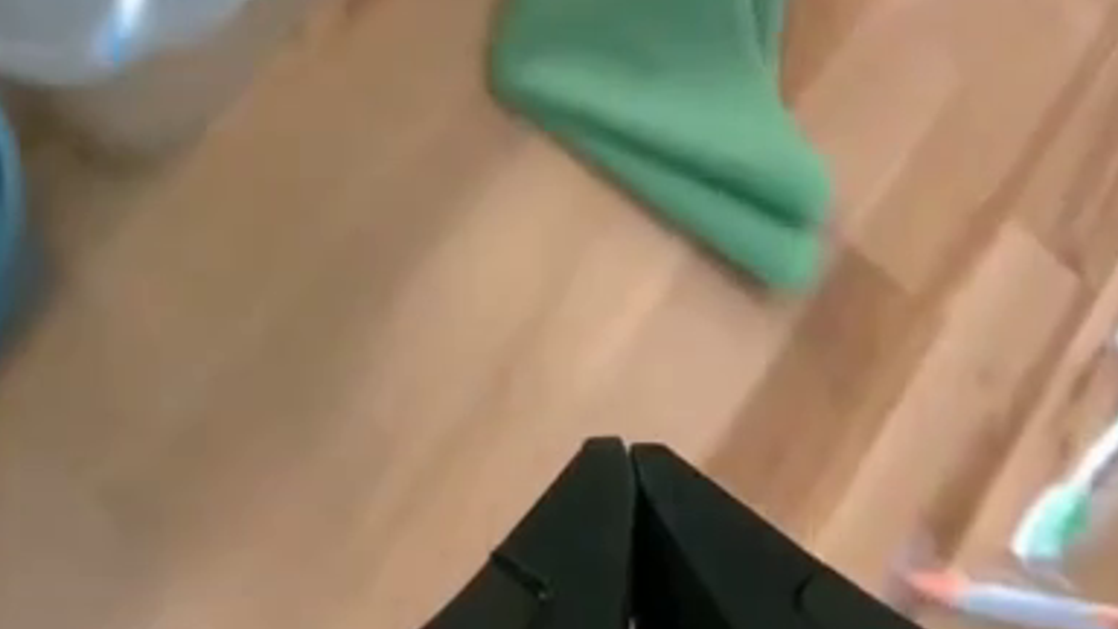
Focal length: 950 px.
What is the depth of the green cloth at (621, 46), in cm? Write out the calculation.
True span ≈ 10.0 cm
Edge pixels: (493, 46), (778, 46)
Apparent span = 778 - 493 = 285 px
Depth = focal length × true span / apparent span = 950 × 10.0 / 285 = 33.3 cm
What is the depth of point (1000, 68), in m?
0.357
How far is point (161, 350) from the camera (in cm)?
28.3
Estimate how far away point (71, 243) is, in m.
0.283
